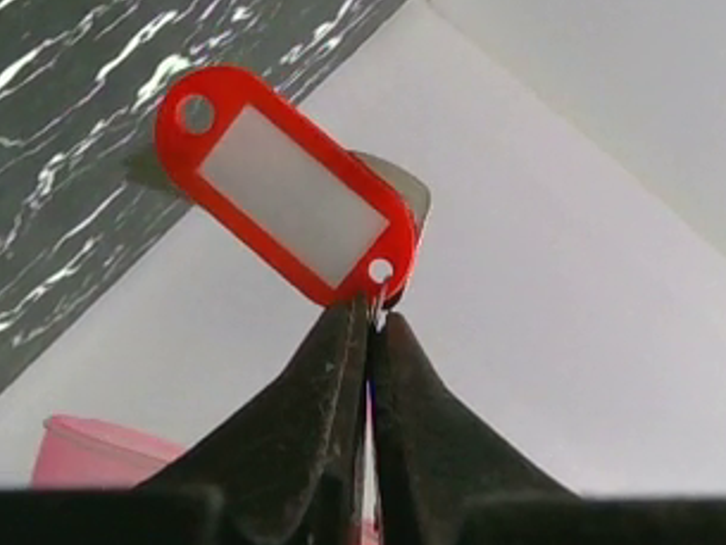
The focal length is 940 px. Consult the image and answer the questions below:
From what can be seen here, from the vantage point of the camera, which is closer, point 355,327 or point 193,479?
point 193,479

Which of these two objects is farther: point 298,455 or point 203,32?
point 203,32

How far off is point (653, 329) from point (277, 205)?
727 millimetres

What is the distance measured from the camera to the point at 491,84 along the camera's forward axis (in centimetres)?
86.3

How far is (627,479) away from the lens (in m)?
0.786

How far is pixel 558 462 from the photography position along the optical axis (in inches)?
30.75

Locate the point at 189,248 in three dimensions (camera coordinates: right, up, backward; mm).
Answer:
(-141, 20, -765)

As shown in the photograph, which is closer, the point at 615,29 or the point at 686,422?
the point at 615,29

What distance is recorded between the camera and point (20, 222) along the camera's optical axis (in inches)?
19.47

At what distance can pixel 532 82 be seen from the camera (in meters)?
0.859

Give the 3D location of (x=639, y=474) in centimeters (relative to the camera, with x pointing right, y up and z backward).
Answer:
(23.0, -16.7, -78.8)

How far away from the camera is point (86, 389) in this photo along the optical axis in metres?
0.733

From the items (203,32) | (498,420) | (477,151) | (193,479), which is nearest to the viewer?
(193,479)

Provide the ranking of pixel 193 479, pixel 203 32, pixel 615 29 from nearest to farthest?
pixel 193 479, pixel 203 32, pixel 615 29

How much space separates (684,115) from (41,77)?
540 mm

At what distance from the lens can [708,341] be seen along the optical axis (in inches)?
32.57

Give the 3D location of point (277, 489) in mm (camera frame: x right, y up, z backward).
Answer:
(-7, -17, -76)

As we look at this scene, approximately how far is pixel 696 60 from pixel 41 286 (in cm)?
50.0

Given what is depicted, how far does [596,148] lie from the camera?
0.861 metres

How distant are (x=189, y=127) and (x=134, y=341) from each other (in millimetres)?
615

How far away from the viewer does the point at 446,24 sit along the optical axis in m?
0.874

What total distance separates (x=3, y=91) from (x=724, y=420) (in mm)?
660

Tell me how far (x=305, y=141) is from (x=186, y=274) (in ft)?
2.082
